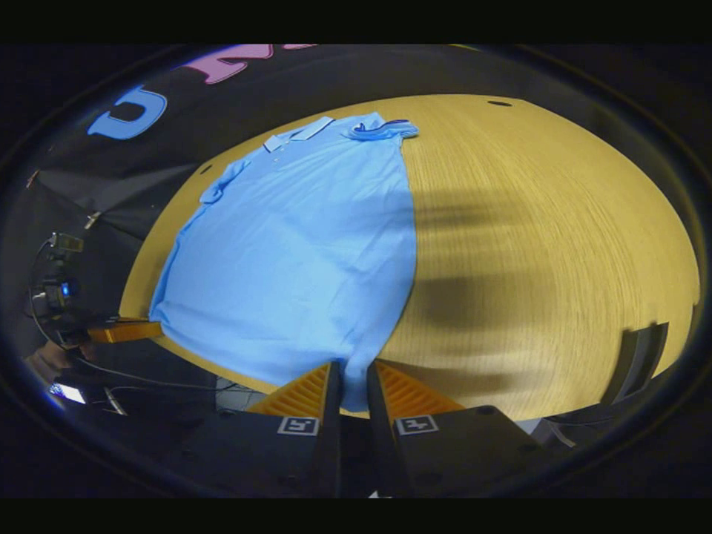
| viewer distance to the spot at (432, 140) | 26.6 centimetres. |
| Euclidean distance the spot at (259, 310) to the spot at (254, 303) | 1.2 centimetres. |
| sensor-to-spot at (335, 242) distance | 21.5 centimetres. |
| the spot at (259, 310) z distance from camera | 20.2 centimetres. |
